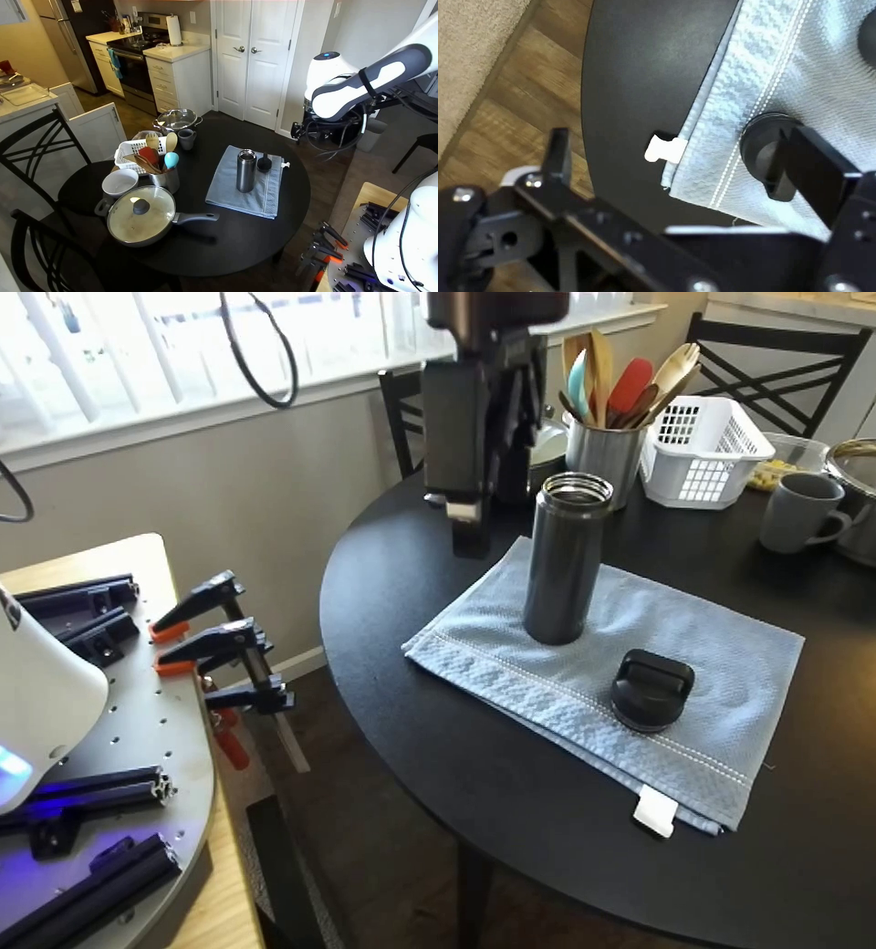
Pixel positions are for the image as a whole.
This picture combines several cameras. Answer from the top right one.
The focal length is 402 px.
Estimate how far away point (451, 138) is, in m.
1.450
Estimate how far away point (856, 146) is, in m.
0.450
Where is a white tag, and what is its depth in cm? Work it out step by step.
Pixel: (665, 149)
Endpoints: (647, 147), (684, 151)
Size in pixels = √((684 - 647)² + (151 - 147)²) = 37 px
Actual size ≈ 4.5 cm
Depth = focal length × actual size / size in pixels = 402 × 4.5 / 37 = 48.9 cm
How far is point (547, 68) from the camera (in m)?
1.250
